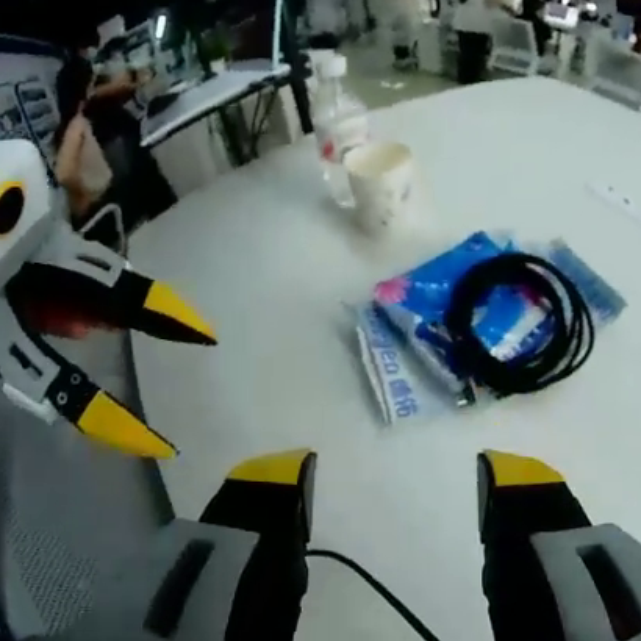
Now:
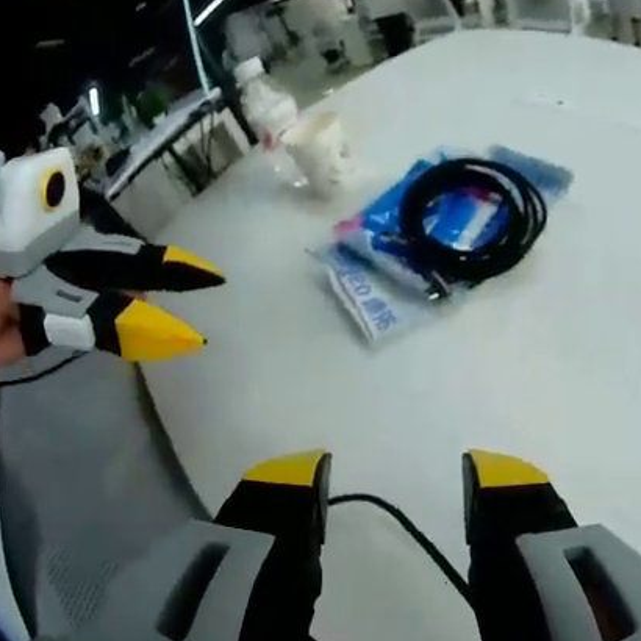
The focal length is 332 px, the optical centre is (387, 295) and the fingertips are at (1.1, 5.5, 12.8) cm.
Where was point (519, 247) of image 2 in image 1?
[557, 369]
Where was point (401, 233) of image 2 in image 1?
[448, 328]
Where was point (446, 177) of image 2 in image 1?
[504, 269]
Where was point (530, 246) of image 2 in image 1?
[569, 373]
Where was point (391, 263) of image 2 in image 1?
[429, 354]
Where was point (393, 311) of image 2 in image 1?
[416, 400]
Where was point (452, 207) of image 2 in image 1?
[502, 301]
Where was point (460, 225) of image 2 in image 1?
[505, 326]
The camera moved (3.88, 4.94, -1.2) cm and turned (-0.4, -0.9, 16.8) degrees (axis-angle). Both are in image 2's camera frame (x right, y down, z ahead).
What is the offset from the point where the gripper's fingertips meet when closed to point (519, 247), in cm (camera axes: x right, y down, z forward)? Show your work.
Match in image 1: (557, 369)
Lens distortion: too large to triangulate
Depth ≈ 21.5 cm
Right of the camera ≈ 9.1 cm
Down from the camera ≈ -3.3 cm
Offset = (right, down, depth) - fingertips = (9.1, -3.3, 21.5) - (1.1, 5.5, 12.8) = (8.0, -8.8, 8.7) cm
Would the fingertips close on that exact spot? no
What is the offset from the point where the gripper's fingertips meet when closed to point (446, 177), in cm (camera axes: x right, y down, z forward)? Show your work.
Match in image 1: (504, 269)
Lens distortion: too large to triangulate
Depth ≈ 25.4 cm
Right of the camera ≈ 4.8 cm
Down from the camera ≈ -9.6 cm
Offset = (right, down, depth) - fingertips = (4.8, -9.6, 25.4) - (1.1, 5.5, 12.8) = (3.7, -15.1, 12.6) cm
Would the fingertips close on that exact spot? no
